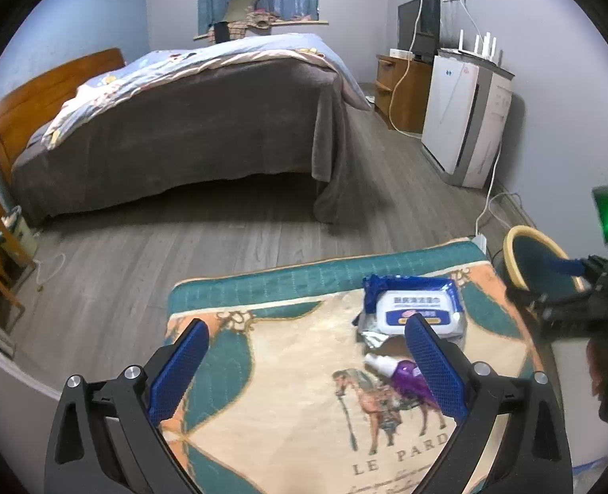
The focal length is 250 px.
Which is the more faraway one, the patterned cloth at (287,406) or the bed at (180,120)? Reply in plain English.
The bed lies farther out.
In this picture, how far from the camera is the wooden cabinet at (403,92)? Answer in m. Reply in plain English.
The wooden cabinet at (403,92) sits about 1.195 m away.
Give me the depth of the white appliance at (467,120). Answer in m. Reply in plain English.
Roughly 0.721 m.
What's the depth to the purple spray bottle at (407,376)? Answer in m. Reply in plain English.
It's roughly 0.219 m from the lens.
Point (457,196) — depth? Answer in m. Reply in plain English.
It's 0.888 m away.
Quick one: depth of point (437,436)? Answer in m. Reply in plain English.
Roughly 0.182 m.
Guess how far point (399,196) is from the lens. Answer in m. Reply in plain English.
0.873 m, roughly.
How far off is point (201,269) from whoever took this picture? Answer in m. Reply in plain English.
0.653 m or so.
